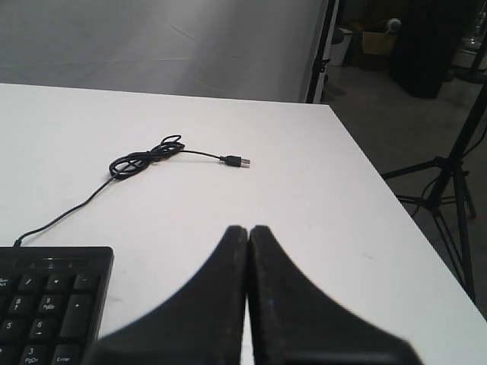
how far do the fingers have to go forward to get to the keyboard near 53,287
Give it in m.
0.135
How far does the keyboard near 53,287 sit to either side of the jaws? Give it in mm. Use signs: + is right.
-142
